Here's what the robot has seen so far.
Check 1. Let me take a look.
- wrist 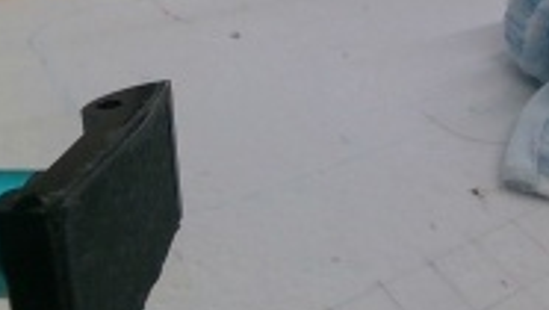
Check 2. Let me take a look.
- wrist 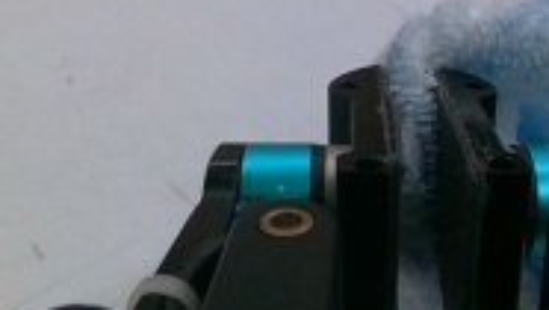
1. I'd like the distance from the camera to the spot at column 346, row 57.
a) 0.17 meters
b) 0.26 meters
b
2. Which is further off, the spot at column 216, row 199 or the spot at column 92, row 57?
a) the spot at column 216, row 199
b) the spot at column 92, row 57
b
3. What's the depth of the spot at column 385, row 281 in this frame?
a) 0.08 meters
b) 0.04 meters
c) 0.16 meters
a
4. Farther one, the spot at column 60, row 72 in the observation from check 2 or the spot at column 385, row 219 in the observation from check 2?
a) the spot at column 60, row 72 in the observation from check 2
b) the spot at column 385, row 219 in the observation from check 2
a
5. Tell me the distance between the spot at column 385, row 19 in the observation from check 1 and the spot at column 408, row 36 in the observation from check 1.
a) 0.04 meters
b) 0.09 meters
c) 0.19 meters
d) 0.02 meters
d
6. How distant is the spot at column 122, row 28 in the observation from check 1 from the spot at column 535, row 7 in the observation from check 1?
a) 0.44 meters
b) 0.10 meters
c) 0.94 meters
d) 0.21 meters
d
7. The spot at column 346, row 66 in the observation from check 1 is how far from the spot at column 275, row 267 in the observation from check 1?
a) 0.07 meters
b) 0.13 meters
b
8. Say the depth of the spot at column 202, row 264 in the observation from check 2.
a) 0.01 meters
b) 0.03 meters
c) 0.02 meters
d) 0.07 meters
d
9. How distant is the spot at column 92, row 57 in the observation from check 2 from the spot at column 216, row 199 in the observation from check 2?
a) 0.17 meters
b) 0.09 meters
a
